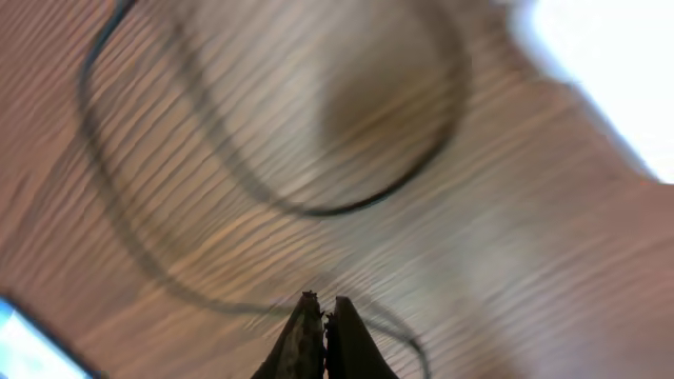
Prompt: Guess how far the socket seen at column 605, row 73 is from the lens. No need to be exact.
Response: I'd estimate 180 mm.

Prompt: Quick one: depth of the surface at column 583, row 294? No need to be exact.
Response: About 255 mm.

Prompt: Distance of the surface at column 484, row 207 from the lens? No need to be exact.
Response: Somewhere near 236 mm.

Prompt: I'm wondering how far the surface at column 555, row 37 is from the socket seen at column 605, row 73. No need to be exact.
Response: Just about 35 mm.

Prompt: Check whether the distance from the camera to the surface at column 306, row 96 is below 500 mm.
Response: yes

